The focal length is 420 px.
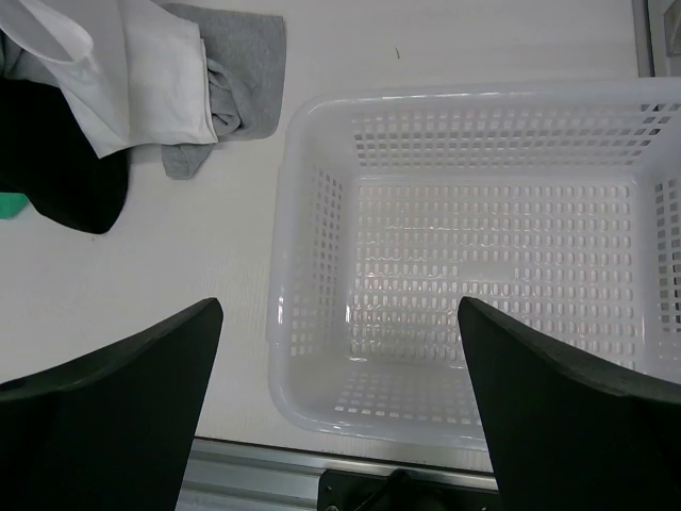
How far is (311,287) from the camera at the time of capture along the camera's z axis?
13.85 inches

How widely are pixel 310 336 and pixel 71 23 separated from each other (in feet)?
0.99

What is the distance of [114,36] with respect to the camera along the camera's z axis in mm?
379

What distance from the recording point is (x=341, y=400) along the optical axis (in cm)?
32.2

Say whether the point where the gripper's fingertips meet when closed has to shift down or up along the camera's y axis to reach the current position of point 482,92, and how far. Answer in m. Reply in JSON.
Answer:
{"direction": "up", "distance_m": 0.147}

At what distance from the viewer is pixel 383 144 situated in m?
0.38

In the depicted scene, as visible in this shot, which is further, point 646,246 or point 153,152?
point 153,152

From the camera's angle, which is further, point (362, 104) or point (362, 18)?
point (362, 18)

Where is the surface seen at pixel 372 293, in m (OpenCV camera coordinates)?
(0.030, 0.031, 0.408)

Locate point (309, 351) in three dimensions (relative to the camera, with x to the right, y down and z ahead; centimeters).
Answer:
(-2.7, 7.5, 34.6)

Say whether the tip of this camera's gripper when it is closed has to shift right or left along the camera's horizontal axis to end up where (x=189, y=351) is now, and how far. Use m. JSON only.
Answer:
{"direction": "left", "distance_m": 0.044}

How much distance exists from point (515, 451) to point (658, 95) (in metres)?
0.32

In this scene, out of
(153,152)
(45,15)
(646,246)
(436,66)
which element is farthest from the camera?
(153,152)

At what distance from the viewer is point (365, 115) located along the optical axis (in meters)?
0.34

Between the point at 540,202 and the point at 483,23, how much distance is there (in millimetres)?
201

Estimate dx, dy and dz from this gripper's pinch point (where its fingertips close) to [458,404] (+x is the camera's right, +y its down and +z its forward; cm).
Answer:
(9.3, 9.5, 17.8)

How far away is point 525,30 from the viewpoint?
0.42 metres

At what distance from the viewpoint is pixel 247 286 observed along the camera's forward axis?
0.43m

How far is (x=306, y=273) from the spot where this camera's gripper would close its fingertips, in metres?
0.20

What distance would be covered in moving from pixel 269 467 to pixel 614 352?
1.097 ft

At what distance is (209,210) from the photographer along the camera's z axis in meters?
0.45

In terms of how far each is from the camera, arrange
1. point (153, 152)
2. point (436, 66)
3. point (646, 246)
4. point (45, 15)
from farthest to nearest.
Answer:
point (153, 152)
point (436, 66)
point (646, 246)
point (45, 15)

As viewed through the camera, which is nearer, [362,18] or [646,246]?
[646,246]

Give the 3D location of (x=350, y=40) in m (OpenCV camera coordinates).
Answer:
(0.010, -0.242, 0.453)

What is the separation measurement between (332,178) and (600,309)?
0.27 m

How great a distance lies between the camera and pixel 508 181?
0.40 m

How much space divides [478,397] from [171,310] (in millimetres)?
388
